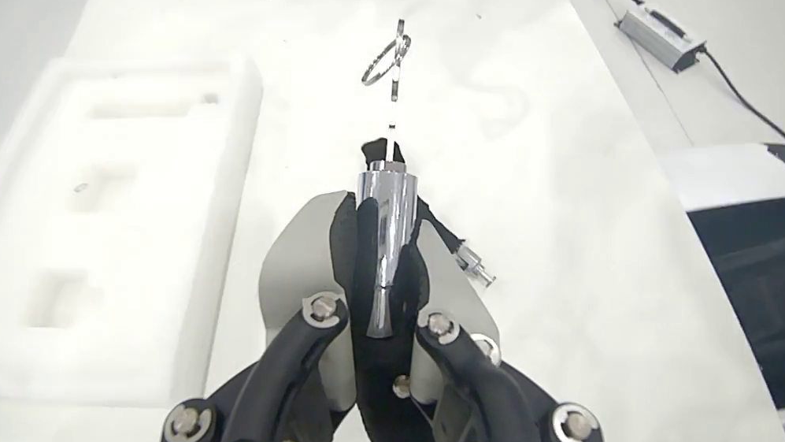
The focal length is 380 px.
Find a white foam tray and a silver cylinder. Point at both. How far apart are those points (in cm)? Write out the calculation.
White foam tray: pixel (84, 273), depth: about 26.4 cm
Silver cylinder: pixel (385, 183), depth: about 11.2 cm
Gap across the image: about 22.1 cm
Depth gap = 26.4 - 11.2 = 15.2 cm
Straight-line distance = sqrt(gap across the image^2 + depth gap^2) = sqrt(22.1^2 + 15.2^2) = 26.8 cm
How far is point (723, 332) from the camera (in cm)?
26.5
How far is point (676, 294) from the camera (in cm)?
27.9
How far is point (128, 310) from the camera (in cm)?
24.7
